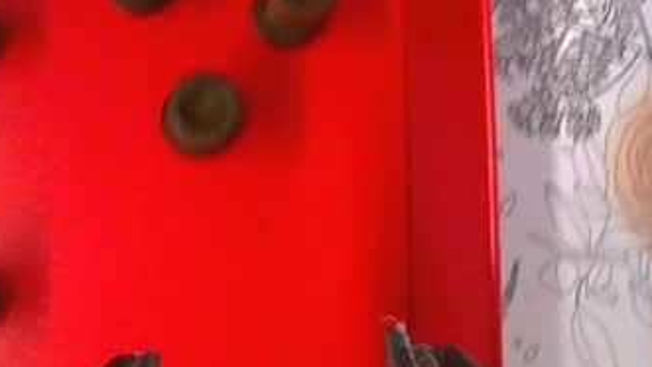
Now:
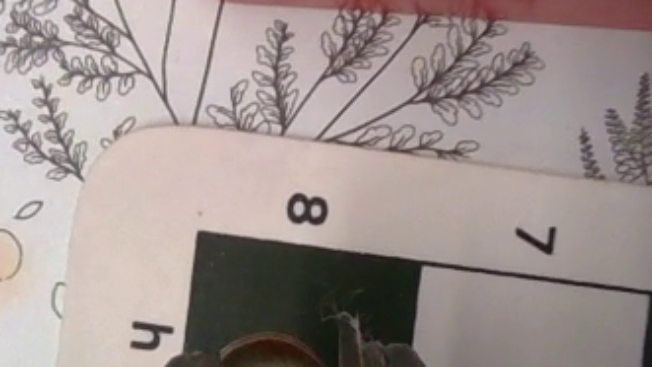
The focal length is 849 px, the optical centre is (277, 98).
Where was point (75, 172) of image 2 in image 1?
out of view
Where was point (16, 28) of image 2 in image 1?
out of view
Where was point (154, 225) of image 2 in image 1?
out of view
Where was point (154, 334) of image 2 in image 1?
out of view
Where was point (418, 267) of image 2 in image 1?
out of view
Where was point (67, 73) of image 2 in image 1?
out of view
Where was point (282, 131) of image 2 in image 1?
out of view
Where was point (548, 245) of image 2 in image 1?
out of view
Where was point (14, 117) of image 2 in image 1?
out of view
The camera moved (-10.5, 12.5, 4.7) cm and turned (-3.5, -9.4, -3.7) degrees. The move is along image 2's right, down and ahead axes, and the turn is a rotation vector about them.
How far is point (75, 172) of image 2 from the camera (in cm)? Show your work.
In image 1: out of view, so can't triangulate
Estimated depth ≈ 14.2 cm
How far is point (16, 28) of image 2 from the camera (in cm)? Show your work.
In image 1: out of view, so can't triangulate
Estimated depth ≈ 14.3 cm
